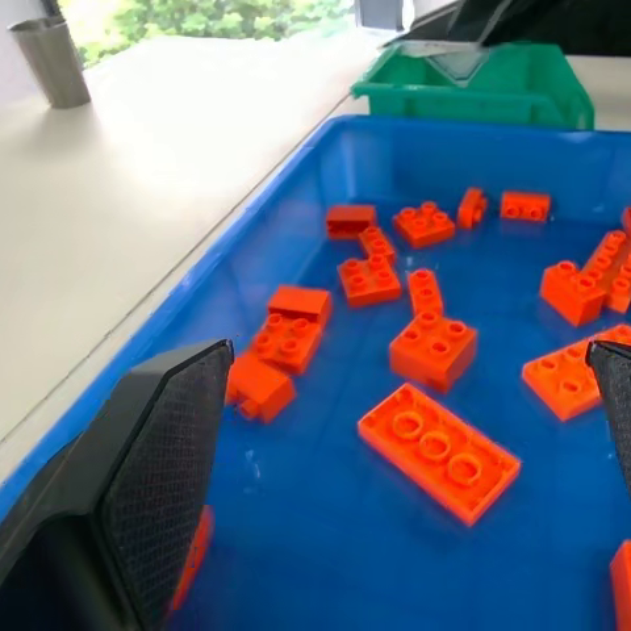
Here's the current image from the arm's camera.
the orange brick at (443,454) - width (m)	0.031
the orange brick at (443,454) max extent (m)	0.060
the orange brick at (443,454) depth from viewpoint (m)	0.203
